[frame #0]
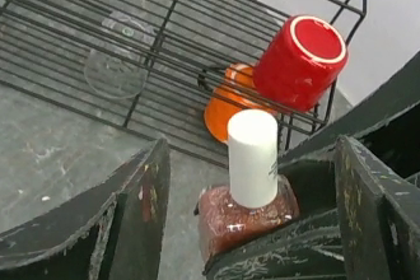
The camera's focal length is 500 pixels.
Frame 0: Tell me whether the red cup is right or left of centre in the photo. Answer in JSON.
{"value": "right"}

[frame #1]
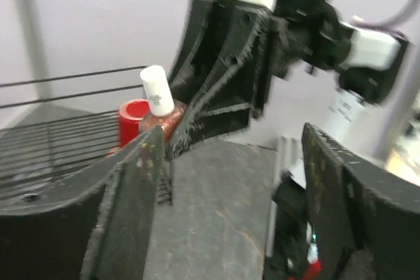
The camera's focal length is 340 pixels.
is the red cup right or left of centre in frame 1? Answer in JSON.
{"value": "left"}

